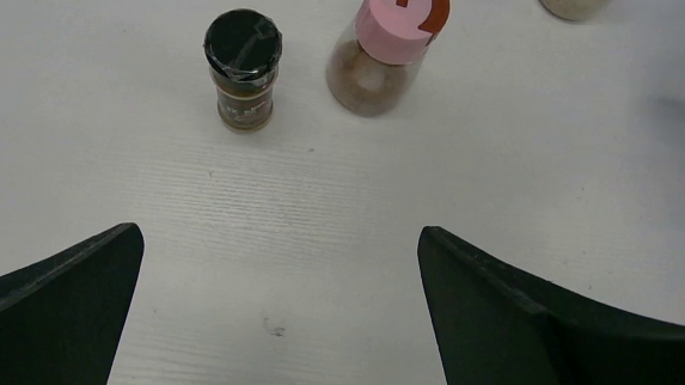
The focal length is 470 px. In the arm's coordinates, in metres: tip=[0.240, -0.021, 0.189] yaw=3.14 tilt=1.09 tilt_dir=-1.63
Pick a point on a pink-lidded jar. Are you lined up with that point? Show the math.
Pink-lidded jar: at (399, 30)
Where the gripper would land if it went straight down: (264, 258)
Error right in the image ≈ 0.068 m
Error up in the image ≈ 0.116 m
Image right, in the arm's axes = (cos(yaw), sin(yaw)) = (cos(3.14), sin(3.14)) = (-1.000, 0.002)
Image up, in the arm's axes = (-sin(yaw), cos(yaw)) = (-0.002, -1.000)
Move = error right × image right + error up × image up = 0.068 × (-1.000, 0.002) + 0.116 × (-0.002, -1.000) = (-0.068, -0.116) m
Goal = tip + move = (0.240, -0.021) + (-0.068, -0.116) = (0.172, -0.137) m
Distance to move = √((-0.068)² + (-0.116)²) = 0.134 m
Lined up (within 0.02 m)? 0.134 ≥ 0.02, so no
